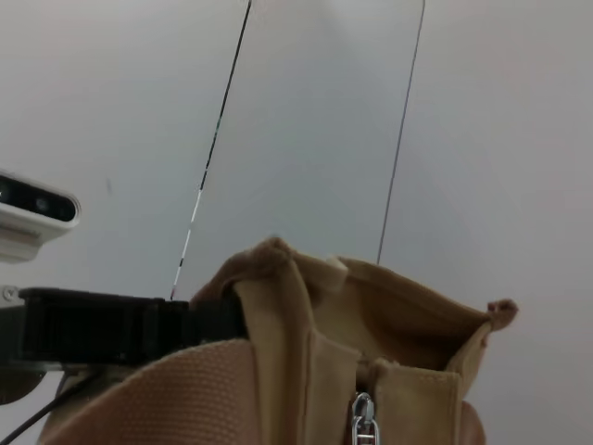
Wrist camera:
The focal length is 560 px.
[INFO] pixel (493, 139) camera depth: 62 cm
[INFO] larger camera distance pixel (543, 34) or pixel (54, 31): pixel (54, 31)
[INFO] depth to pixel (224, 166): 89 cm
